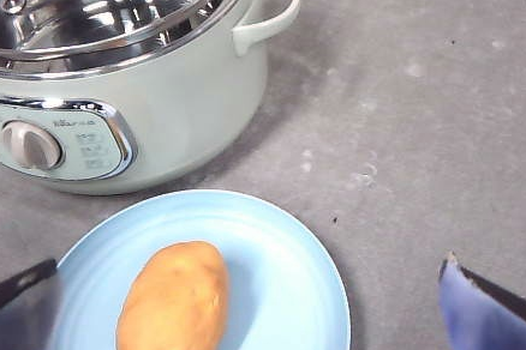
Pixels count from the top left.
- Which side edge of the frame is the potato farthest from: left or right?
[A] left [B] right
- B
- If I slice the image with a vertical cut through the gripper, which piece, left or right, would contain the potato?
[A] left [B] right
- A
